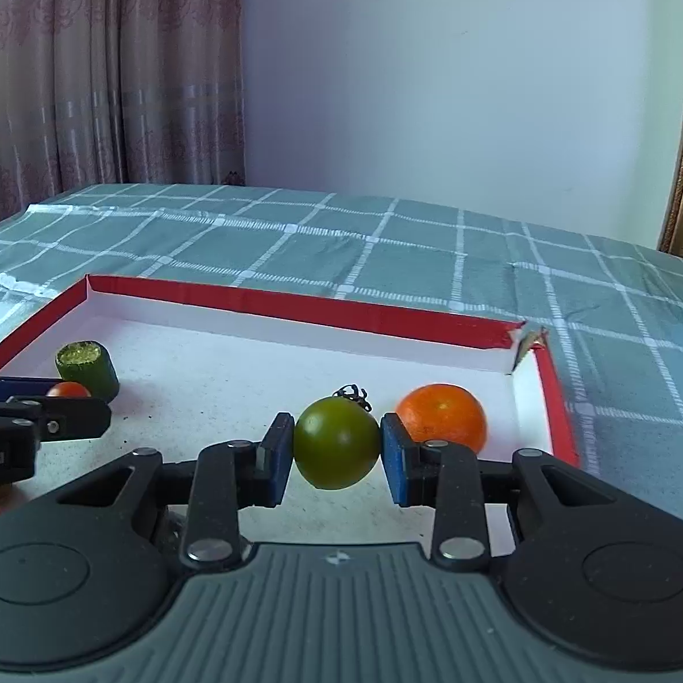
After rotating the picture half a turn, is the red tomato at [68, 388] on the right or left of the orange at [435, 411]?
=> Right
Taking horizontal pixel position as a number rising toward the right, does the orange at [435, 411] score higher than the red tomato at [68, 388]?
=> Yes
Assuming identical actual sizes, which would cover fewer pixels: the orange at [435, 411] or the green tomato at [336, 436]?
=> The orange
